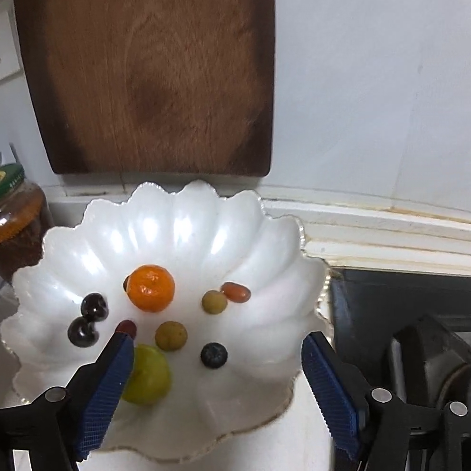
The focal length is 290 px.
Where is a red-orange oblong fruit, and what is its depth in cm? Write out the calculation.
Position in the image: (235, 293)
Edges: (221, 288), (250, 297)
Size in pixels = √((250 - 221)² + (297 - 288)²) = 30 px
Actual size ≈ 2.8 cm
Depth = focal length · actual size / size in pixels = 290 · 2.8 / 30 = 27.1 cm
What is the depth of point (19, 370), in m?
0.18
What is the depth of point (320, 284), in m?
0.22
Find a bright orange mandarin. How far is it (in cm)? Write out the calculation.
Position in the image: (151, 288)
Edges: (134, 271), (168, 305)
Size in pixels = √((168 - 134)² + (305 - 271)²) = 48 px
Actual size ≈ 4.5 cm
Depth = focal length · actual size / size in pixels = 290 · 4.5 / 48 = 27.2 cm
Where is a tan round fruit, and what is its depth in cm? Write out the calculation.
Position in the image: (171, 335)
Edges: (154, 336), (187, 336)
Size in pixels = 187 - 154 = 33 px
Actual size ≈ 2.8 cm
Depth = focal length · actual size / size in pixels = 290 · 2.8 / 33 = 24.6 cm
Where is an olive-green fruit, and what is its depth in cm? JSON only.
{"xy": [214, 301], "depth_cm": 26.5}
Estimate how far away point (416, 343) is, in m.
0.19
